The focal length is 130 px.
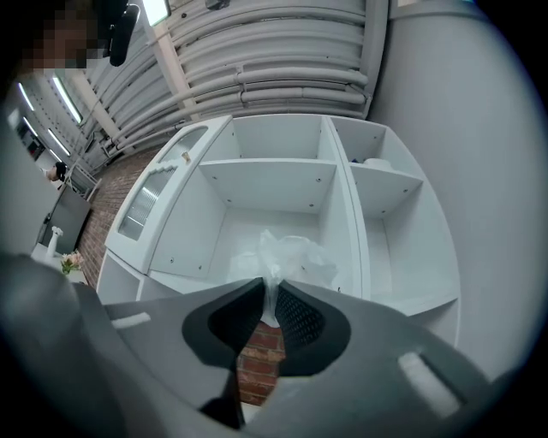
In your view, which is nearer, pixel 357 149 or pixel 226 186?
pixel 226 186

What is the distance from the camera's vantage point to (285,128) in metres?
0.48

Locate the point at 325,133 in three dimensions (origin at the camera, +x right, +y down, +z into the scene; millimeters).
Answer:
(183, -286, 381)

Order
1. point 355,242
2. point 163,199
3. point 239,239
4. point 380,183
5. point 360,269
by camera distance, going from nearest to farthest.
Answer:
point 360,269
point 355,242
point 163,199
point 380,183
point 239,239

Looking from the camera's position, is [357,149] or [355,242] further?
[357,149]

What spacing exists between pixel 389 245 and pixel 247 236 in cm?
53.6

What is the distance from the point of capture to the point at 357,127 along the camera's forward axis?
404 mm

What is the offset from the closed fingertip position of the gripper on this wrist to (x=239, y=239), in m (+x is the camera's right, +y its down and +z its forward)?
(-0.117, 0.029, 0.363)

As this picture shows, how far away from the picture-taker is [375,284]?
34.2cm

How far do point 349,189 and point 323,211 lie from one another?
162 millimetres

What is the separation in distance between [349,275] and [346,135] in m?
0.54

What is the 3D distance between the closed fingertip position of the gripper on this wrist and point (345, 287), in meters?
0.16

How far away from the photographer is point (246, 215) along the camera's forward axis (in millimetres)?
513

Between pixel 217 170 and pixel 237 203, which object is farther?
pixel 237 203

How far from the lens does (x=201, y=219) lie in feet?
1.25

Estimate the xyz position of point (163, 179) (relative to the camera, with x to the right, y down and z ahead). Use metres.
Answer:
(-0.330, -0.115, 0.317)

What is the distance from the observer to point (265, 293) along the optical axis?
0.327 ft

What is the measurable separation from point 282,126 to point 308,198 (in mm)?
335

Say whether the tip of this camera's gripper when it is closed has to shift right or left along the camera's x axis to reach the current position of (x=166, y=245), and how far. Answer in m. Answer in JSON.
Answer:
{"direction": "left", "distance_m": 0.244}

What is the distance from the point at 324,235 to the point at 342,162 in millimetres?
205

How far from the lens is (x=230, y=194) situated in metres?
0.45

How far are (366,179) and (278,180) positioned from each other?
23.8 centimetres

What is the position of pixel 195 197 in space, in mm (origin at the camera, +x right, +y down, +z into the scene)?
(-227, -59, 346)

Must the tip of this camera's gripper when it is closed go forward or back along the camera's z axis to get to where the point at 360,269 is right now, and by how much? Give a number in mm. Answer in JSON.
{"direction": "forward", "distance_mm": 65}

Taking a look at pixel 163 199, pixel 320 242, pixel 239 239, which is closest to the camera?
pixel 163 199

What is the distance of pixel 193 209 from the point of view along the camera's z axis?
341 millimetres

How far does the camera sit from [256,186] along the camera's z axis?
1.291ft
